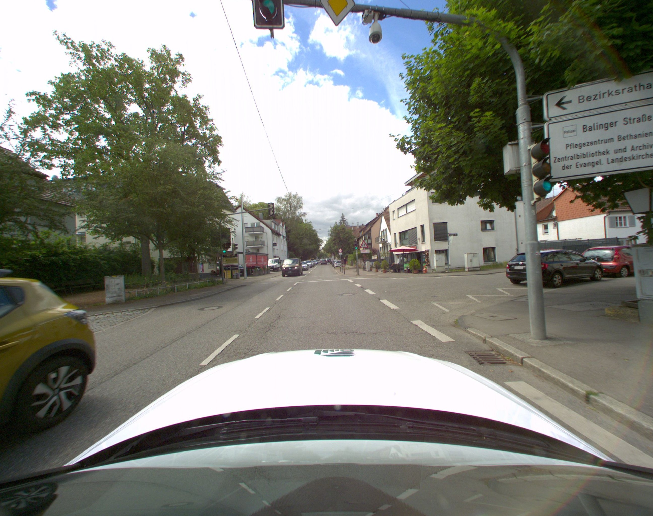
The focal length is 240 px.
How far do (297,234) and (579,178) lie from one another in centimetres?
6978

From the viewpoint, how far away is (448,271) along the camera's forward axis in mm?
19727

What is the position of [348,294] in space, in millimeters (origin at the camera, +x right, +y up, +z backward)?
(752, -1641, -10719)

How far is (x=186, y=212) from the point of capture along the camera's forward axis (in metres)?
11.2

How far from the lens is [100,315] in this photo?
292 centimetres

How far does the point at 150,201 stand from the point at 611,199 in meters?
16.8

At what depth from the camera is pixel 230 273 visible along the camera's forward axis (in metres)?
25.7

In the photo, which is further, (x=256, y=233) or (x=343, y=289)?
(x=256, y=233)

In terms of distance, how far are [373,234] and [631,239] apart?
48.0 m

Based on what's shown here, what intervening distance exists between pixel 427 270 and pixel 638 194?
716 inches

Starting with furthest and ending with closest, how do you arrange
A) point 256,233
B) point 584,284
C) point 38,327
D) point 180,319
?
point 256,233
point 584,284
point 180,319
point 38,327

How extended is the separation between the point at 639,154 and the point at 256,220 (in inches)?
1979

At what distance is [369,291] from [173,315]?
24.6ft

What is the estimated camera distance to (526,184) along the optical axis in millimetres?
4042

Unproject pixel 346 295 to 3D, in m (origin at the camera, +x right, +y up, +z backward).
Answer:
(0.67, -1.66, -10.57)

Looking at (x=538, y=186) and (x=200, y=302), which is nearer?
(x=538, y=186)

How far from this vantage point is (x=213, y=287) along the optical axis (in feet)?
53.9

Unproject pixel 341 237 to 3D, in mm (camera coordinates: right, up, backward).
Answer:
(1615, 2858, -38271)

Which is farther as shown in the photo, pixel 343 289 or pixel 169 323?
pixel 343 289

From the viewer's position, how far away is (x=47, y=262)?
13.7 meters

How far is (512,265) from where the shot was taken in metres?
10.5

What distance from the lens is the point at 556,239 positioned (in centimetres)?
3155

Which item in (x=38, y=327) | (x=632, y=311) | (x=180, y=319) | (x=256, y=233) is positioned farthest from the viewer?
(x=256, y=233)
